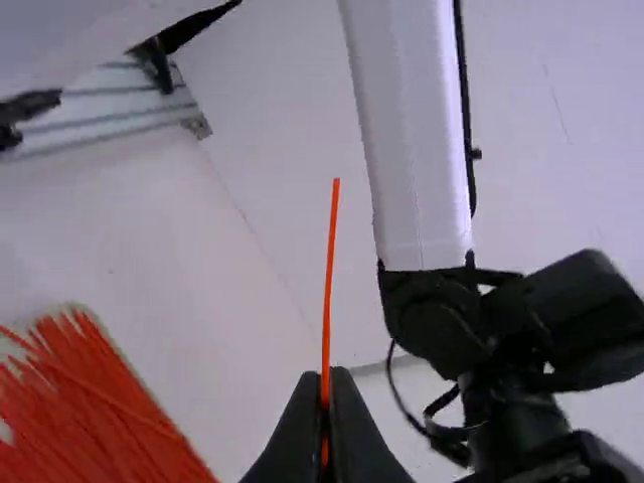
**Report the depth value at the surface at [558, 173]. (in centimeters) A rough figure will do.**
Somewhere near 65 centimeters.

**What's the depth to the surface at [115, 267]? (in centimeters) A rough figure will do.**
The surface at [115, 267] sits about 53 centimeters away.

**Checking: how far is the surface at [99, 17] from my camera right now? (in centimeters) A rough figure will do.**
23 centimeters or so.

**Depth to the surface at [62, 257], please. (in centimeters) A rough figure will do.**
Somewhere near 47 centimeters.

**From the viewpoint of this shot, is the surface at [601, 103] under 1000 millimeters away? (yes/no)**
yes

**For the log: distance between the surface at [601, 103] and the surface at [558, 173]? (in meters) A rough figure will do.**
0.12 meters or so.

